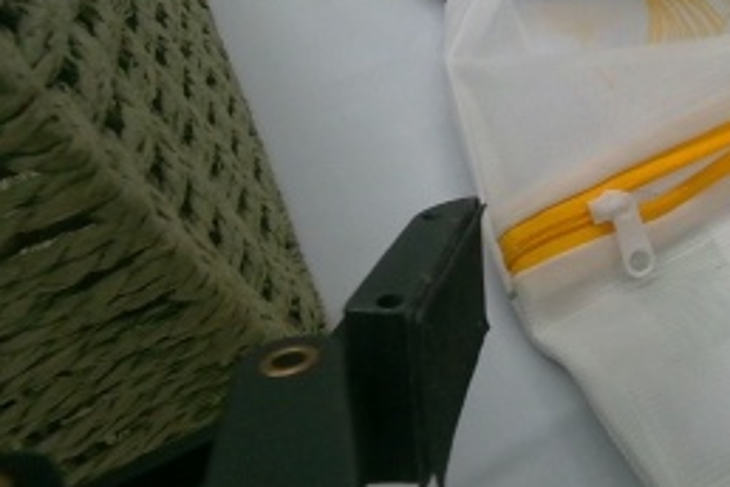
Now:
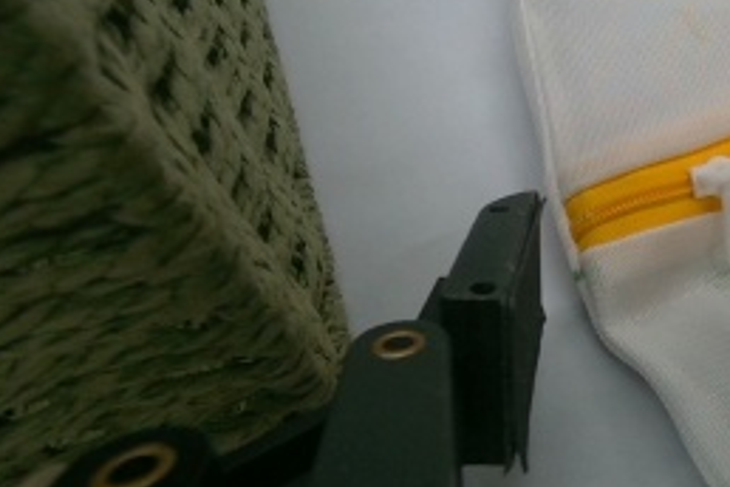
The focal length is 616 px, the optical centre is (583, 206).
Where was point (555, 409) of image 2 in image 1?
[501, 401]
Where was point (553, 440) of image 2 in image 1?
[500, 425]
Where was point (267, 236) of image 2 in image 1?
[264, 297]
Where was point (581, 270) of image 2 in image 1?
[513, 291]
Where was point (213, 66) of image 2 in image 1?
[210, 176]
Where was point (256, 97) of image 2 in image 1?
[245, 192]
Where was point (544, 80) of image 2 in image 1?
[474, 143]
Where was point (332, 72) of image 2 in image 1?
[307, 155]
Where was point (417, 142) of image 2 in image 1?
[380, 205]
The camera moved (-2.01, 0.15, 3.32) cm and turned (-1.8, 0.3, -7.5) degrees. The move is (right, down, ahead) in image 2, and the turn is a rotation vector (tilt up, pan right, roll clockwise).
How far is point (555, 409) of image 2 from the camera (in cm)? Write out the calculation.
Match in image 1: (501, 401)
Lens distortion: small
Corrected for the turn = (501, 401) rotated by (1.8, -0.3, 7.5) degrees = (475, 368)
Disparity in x = 475 − 555 = -80 px
Pixels from centre = 475 − 583 = -108 px
Depth = (focal length × move right − pixels from centre × move ahead) / disparity = (616 × (-2.01) − (-108) × 3.32) / (-80) = (-1238.16 − (-358.56)) / (-80) = -879.6 / (-80) = 11.0 cm
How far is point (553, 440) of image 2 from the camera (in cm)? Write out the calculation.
Match in image 1: (500, 425)
Lens distortion: small
Corrected for the turn = (500, 425) rotated by (1.8, -0.3, 7.5) degrees = (471, 391)
Disparity in x = 471 − 553 = -82 px
Pixels from centre = 471 − 583 = -112 px
Depth = (focal length × move right − pixels from centre × move ahead) / disparity = (616 × (-2.01) − (-112) × 3.32) / (-82) = (-1238.16 − (-371.84)) / (-82) = -866.32 / (-82) = 10.6 cm
